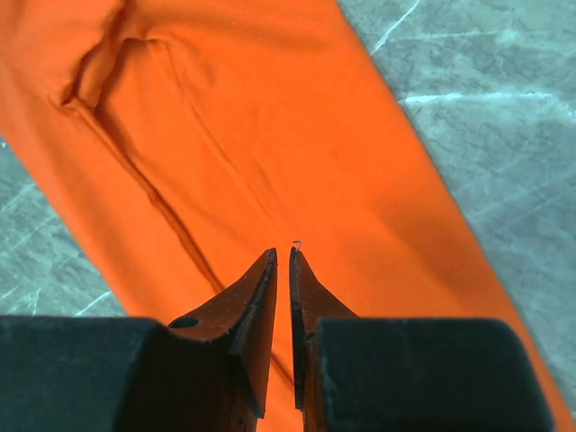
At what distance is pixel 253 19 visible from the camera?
0.188 metres

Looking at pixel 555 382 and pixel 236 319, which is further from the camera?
pixel 555 382

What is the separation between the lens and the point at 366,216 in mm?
210

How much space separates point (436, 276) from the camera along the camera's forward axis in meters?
0.212

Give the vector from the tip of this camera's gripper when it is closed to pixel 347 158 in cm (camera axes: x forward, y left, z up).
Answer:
(5.4, -3.6, 5.0)

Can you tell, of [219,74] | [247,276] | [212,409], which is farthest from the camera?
[219,74]

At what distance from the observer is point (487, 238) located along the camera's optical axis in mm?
199

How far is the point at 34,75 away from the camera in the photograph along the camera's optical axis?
0.705 feet

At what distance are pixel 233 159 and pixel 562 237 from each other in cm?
19.1

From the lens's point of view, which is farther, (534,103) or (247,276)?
(534,103)

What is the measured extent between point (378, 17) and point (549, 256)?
15.8 centimetres

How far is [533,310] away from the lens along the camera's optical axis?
204 millimetres

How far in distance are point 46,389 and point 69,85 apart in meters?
0.235

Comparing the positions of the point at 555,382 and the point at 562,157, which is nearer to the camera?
the point at 562,157

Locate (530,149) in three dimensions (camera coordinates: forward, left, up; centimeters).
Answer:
(17.9, -12.1, 3.3)

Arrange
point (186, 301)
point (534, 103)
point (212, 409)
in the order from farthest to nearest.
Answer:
point (186, 301), point (534, 103), point (212, 409)

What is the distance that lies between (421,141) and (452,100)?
0.025 meters

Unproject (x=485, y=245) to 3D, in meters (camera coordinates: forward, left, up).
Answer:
(0.200, -0.108, -0.018)

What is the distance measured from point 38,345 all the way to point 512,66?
0.207m

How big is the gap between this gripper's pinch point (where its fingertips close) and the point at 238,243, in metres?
0.096

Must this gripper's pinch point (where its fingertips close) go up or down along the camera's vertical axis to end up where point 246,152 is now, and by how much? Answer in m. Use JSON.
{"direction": "up", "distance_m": 0.056}

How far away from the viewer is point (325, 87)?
7.64 inches

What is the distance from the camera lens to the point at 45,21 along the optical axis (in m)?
0.208

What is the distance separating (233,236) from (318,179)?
0.071 meters

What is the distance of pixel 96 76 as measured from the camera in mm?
215

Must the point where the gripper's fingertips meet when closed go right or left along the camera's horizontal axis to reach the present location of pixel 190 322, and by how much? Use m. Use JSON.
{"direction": "left", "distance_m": 0.017}

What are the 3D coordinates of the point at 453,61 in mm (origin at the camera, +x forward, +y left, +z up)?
(176, -79, 77)
